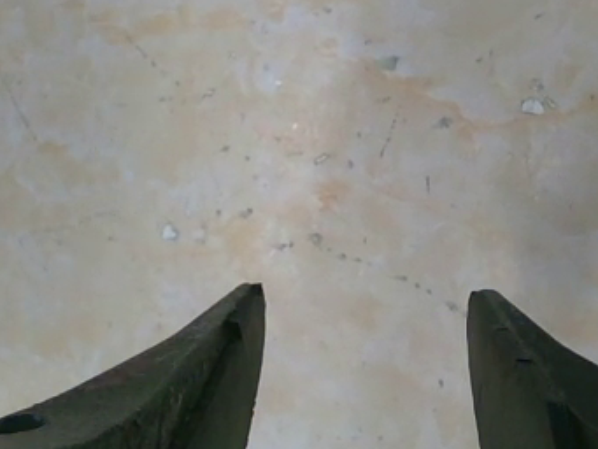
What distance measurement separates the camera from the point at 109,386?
9.2 centimetres

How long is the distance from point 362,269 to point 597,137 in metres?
0.10

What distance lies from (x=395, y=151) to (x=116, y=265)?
0.499 feet

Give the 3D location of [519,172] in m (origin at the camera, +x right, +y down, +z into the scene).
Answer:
(0.078, -0.018, 0.237)

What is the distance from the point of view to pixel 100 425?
0.08m

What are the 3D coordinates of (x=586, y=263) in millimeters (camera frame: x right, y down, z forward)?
(100, 14, 229)

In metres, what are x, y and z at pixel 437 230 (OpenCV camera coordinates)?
(0.052, 0.002, 0.255)

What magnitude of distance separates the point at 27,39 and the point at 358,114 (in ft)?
0.60

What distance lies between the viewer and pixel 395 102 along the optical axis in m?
0.26

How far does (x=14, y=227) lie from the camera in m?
0.37

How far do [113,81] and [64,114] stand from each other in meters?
0.04

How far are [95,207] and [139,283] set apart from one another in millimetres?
43

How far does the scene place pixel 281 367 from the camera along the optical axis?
0.973 ft

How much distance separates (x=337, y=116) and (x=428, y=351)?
98 millimetres

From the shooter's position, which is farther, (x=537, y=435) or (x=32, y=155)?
(x=32, y=155)

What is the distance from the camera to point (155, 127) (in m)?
0.32

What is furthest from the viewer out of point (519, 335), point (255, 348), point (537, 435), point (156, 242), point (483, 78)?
point (156, 242)

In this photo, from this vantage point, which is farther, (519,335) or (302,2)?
(302,2)

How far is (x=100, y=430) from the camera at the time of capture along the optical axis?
0.07 meters

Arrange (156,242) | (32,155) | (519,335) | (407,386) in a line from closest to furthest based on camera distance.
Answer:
(519,335) < (407,386) < (156,242) < (32,155)

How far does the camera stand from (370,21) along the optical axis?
259 millimetres

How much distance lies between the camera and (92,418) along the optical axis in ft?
0.26

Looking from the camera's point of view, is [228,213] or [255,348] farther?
[228,213]
